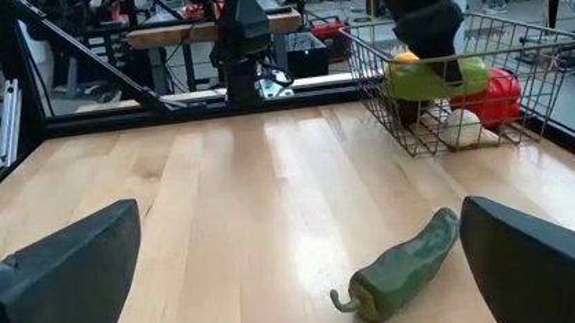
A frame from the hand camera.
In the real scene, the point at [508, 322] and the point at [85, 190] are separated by 56.1 cm, point to point.
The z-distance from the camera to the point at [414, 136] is 61.5 cm.
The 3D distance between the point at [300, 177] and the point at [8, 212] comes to 36.1 cm.
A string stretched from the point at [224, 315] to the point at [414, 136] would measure 38.7 cm.
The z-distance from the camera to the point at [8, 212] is 52.9 cm.
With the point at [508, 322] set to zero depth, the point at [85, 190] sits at 47.0 cm.
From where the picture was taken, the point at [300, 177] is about 54.0 cm away.
